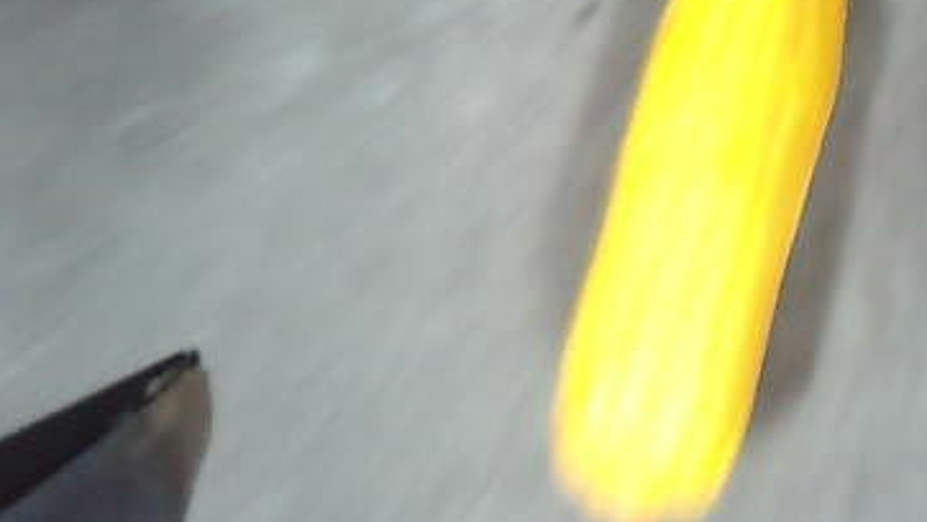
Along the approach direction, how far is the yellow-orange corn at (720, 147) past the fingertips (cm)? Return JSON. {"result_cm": 11.2}
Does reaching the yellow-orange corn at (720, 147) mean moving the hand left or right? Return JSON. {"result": "right"}
